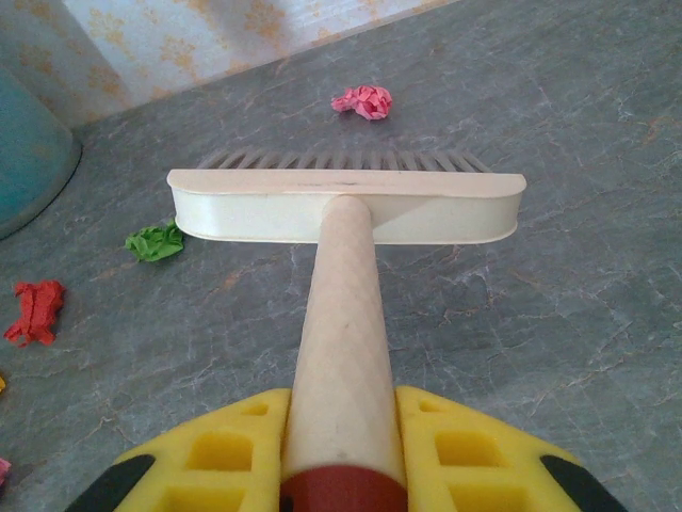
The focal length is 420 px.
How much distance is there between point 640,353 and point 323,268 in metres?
0.210

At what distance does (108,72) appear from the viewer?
62.9 cm

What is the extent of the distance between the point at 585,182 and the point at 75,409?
0.451 meters

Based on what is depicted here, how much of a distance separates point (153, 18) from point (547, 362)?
24.59 inches

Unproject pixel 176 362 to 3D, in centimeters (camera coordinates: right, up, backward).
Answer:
(-14.0, -9.1, -34.4)

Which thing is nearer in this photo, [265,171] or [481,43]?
[265,171]

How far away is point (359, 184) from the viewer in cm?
17.2

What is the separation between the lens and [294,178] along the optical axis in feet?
0.575

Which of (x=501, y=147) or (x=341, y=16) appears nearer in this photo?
(x=501, y=147)

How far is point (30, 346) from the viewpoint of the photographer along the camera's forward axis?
42.0 cm

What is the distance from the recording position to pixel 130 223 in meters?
0.474

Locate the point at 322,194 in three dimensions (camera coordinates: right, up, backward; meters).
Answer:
(-0.009, 0.023, -0.168)

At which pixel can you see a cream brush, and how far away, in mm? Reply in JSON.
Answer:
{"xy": [346, 208], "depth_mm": 159}

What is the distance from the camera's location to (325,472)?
0.067m

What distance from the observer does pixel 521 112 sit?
360 millimetres

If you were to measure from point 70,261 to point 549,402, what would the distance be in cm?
49.9

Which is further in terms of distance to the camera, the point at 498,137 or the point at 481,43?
the point at 481,43

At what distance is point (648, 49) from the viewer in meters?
0.349
